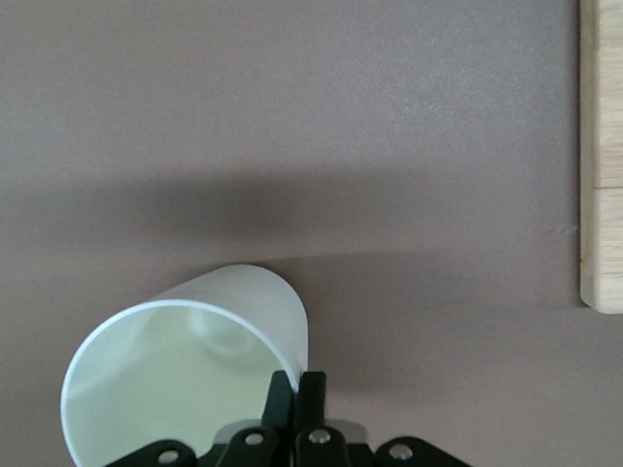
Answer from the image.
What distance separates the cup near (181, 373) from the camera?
From where the picture was taken, the cup near (181, 373) is about 21.5 centimetres away.

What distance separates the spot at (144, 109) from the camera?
From where the picture was taken, the spot at (144, 109) is about 22.3 centimetres away.

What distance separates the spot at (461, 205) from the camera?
From where the picture was taken, the spot at (461, 205) is about 22.0 centimetres away.

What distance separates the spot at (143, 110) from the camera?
From where the picture was taken, the spot at (143, 110) is about 22.3 centimetres away.

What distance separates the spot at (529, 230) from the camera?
From where the picture was taken, the spot at (529, 230) is about 22.0 centimetres away.

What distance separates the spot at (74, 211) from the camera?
From where the picture was taken, the spot at (74, 211) is about 23.5 centimetres away.

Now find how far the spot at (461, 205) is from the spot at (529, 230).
Going straight from the spot at (529, 230) to the spot at (461, 205) covers 3.4 centimetres.

